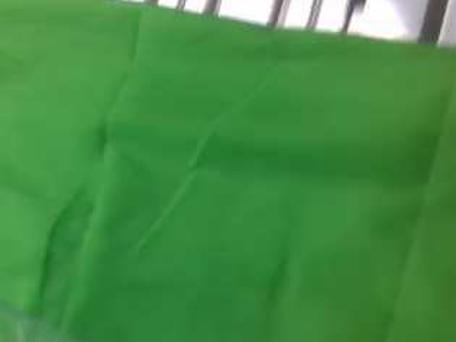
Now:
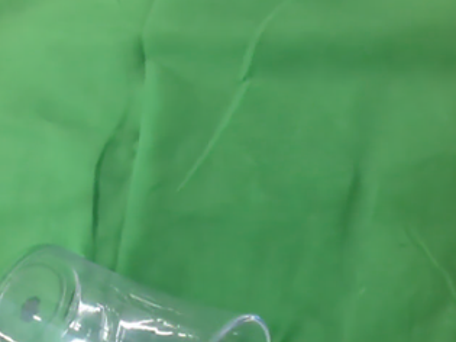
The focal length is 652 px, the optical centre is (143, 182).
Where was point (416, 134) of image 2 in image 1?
[333, 229]
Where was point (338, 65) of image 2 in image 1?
[272, 166]
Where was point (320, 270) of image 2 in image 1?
[247, 341]
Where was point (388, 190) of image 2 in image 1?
[308, 275]
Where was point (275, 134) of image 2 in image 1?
[216, 218]
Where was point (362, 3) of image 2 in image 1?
[295, 118]
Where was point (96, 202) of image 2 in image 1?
[46, 266]
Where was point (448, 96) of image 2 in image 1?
[359, 200]
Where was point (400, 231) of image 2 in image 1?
[316, 310]
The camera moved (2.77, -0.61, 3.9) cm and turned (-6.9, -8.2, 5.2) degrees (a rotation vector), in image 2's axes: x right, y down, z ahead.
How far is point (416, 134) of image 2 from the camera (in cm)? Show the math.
Same point in image 1: (333, 229)
Lens distortion: small
Corrected for the turn = (333, 229) rotated by (6.9, 8.2, -5.2) degrees = (440, 128)
Shift in x = 440 − 416 = 24 px
Pixels from centre = 440 − 143 = 297 px
Depth = (focal length × move right − pixels from centre × move ahead) / shift = (652 × 2.77 − 297 × 3.9) / 24 = (1806.04 − 1158.3) / 24 = 647.74 / 24 = 27.0 cm
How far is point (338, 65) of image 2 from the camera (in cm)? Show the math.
Same point in image 1: (272, 166)
Lens distortion: small
Corrected for the turn = (272, 166) rotated by (6.9, 8.2, -5.2) degrees = (369, 68)
Shift in x = 369 − 338 = 31 px
Pixels from centre = 369 − 143 = 226 px
Depth = (focal length × move right − pixels from centre × move ahead) / shift = (652 × 2.77 − 226 × 3.9) / 31 = (1806.04 − 881.4) / 31 = 924.64 / 31 = 29.8 cm
